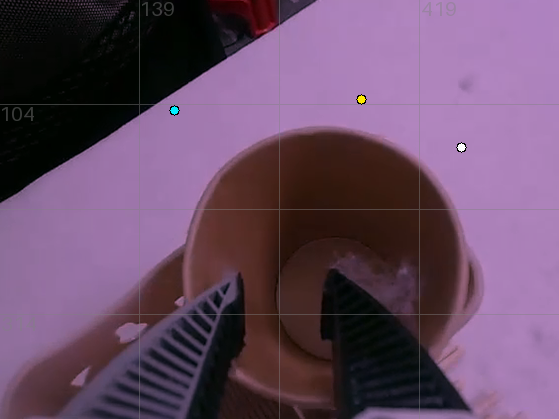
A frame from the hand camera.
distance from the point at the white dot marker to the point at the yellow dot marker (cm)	8.8
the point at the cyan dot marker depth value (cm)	38.5
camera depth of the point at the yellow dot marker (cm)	36.8
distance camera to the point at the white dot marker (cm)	33.9
